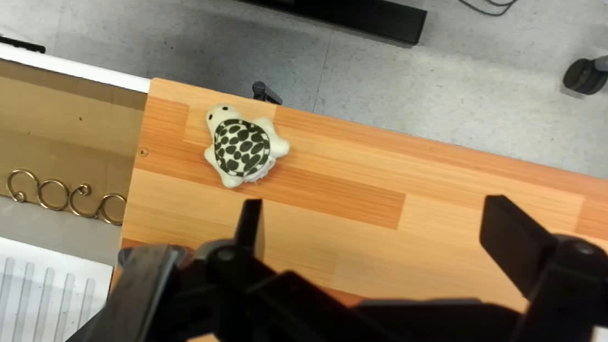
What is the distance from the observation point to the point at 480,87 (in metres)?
0.92

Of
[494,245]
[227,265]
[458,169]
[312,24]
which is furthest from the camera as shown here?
[312,24]

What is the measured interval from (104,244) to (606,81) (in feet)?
3.36

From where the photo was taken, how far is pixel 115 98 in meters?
0.42

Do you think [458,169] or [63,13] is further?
[63,13]

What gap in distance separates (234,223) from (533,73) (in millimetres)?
858

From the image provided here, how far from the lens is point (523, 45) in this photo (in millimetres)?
912

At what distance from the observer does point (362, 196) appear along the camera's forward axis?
341 mm

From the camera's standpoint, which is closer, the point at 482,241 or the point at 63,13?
the point at 482,241

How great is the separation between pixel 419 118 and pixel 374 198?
64.6cm

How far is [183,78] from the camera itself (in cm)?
94.7

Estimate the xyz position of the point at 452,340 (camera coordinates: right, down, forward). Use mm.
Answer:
(31, 36, 84)

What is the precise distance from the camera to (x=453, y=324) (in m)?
0.09

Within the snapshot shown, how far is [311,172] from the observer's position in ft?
1.12

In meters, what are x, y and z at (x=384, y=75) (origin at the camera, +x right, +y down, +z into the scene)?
(0.186, -0.222, 0.927)

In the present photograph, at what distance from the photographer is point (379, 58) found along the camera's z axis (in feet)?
3.03

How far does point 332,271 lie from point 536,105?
80.4cm
